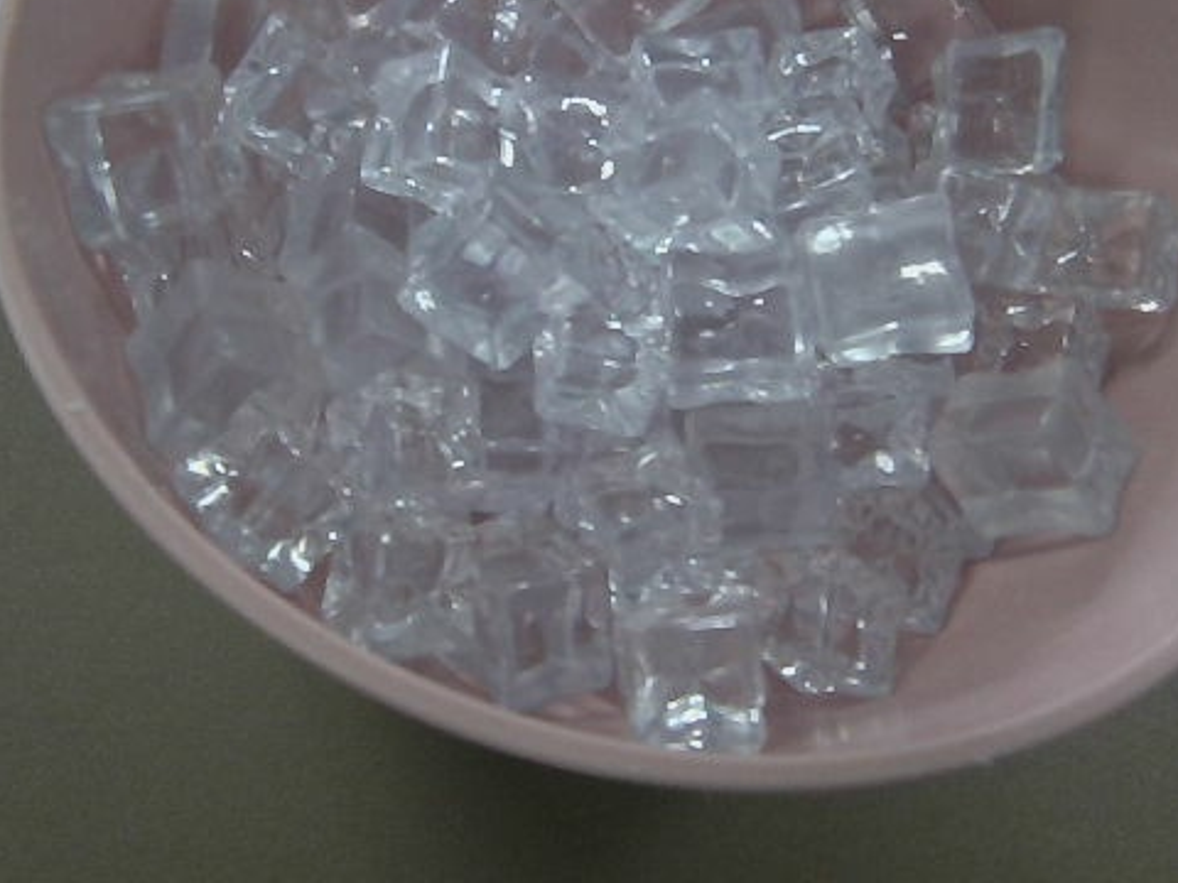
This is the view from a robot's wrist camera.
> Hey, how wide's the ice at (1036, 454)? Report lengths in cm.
about 3.2 cm
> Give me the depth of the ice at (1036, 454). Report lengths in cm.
about 18.4 cm
